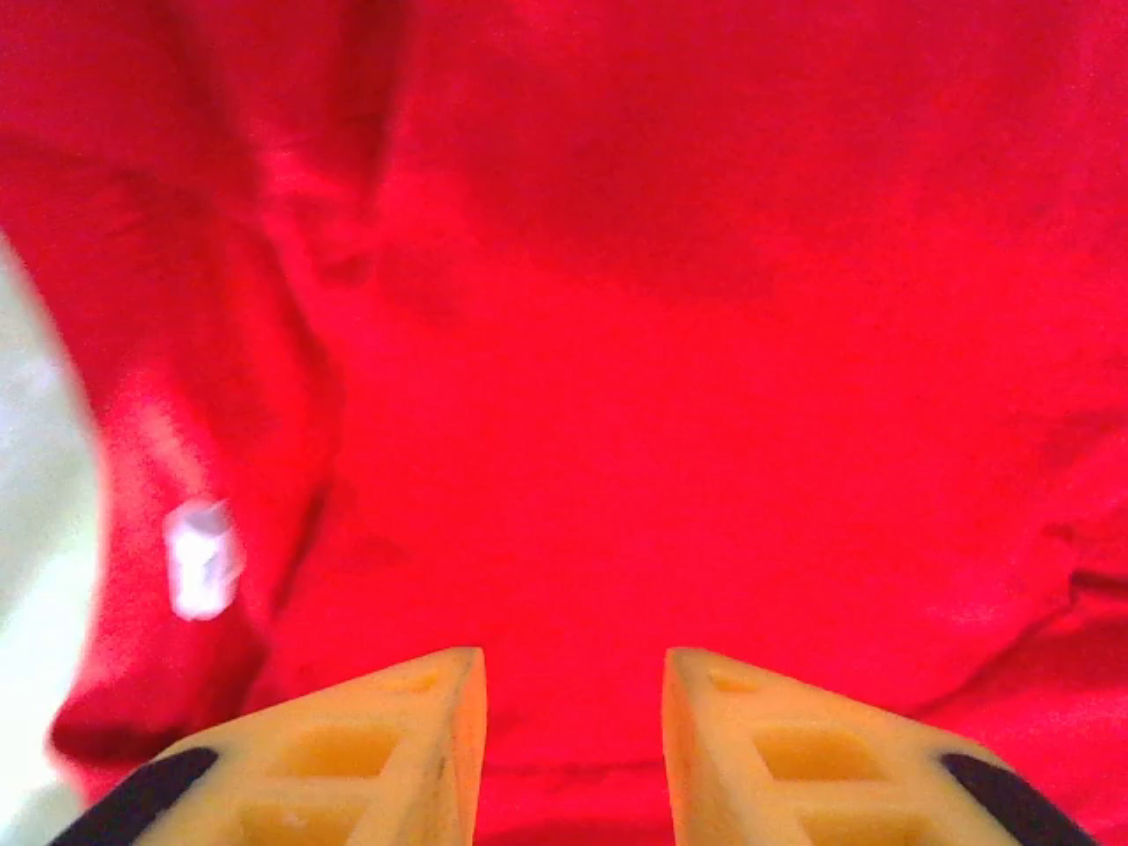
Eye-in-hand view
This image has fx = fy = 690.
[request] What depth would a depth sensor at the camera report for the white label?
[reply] ~151 mm.
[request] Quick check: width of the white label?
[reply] ~16 mm.
